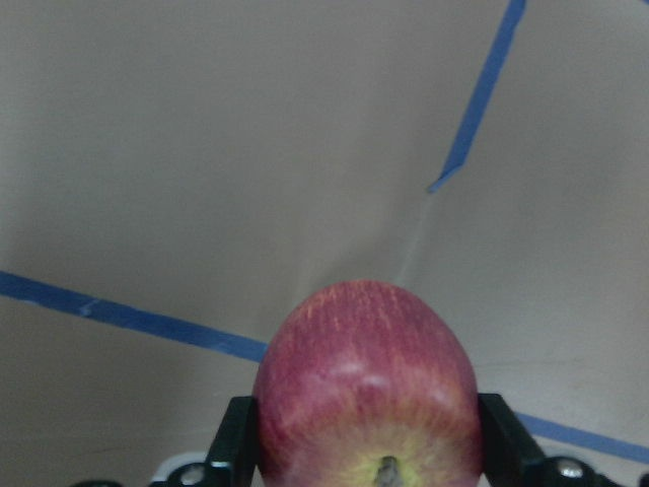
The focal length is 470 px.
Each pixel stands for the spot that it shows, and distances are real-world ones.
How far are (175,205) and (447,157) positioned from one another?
0.132 meters

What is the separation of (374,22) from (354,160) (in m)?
0.064

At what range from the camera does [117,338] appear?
210 millimetres

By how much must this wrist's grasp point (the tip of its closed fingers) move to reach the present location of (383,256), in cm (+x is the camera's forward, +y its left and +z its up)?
(7.3, -1.6, 5.2)

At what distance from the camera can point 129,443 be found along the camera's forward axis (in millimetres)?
217

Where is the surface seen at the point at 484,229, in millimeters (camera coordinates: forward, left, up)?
(244, -81, 8)

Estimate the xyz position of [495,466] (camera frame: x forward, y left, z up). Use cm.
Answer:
(12.8, -4.6, -6.0)

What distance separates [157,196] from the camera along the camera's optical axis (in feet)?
0.680

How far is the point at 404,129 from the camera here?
22.8 cm

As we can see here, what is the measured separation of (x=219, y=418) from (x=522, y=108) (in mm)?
216

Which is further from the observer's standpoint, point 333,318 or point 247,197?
point 247,197

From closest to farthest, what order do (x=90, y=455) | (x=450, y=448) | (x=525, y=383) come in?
(x=450, y=448)
(x=90, y=455)
(x=525, y=383)

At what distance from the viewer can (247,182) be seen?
0.215m

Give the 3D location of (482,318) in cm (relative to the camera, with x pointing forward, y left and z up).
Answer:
(25.0, -8.2, -3.9)

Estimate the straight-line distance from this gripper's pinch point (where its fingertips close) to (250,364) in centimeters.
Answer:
8.1

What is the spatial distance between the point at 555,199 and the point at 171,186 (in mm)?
195

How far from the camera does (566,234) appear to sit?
25.5cm

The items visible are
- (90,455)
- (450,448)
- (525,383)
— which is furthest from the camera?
(525,383)

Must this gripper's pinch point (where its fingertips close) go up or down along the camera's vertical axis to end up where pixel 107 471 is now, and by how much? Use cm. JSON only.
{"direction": "down", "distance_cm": 4.7}

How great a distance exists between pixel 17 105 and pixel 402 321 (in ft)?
0.577

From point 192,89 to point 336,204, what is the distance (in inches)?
3.22

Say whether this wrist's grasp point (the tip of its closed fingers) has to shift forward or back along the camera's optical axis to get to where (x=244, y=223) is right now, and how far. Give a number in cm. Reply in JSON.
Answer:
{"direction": "forward", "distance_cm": 5.6}

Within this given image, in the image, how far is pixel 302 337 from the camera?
0.484 feet

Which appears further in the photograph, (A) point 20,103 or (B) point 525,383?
(B) point 525,383

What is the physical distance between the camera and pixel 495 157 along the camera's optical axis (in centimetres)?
24.0

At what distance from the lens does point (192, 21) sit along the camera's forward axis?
202mm

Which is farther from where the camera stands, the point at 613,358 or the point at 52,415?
the point at 613,358
